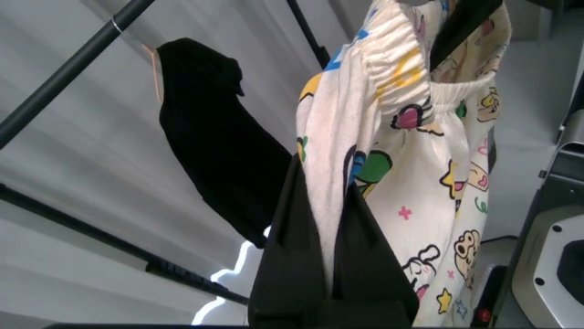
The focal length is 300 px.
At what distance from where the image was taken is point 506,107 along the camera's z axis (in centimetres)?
125.8

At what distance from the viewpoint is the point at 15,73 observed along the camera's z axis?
2.491 ft

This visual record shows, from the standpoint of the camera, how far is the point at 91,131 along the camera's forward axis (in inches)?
36.89

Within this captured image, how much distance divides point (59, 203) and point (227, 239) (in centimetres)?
70.6

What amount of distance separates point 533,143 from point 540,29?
2.104 feet

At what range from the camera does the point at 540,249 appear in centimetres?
30.0

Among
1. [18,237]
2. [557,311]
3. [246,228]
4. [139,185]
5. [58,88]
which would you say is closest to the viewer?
[557,311]

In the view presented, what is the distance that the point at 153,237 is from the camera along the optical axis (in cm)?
119.5

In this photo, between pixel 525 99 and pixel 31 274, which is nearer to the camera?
pixel 31 274

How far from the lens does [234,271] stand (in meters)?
1.436

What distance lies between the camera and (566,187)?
1.084ft

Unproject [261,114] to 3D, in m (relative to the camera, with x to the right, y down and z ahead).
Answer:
(-0.125, -0.234, 1.364)

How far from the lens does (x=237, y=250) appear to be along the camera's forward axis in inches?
58.97

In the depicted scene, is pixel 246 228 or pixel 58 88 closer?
pixel 58 88

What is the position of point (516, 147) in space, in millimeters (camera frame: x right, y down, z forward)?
(897, -72, 1152)

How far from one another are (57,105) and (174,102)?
0.504 meters

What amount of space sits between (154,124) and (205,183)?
0.613m

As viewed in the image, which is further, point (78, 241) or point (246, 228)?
point (78, 241)

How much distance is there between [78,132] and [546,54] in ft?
6.299

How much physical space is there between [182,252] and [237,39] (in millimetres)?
930

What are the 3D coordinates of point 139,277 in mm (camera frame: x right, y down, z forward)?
(-592, 443, 1168)

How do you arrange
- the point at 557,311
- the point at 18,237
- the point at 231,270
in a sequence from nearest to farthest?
the point at 557,311 → the point at 18,237 → the point at 231,270

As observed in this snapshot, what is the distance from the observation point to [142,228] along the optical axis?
1156 mm
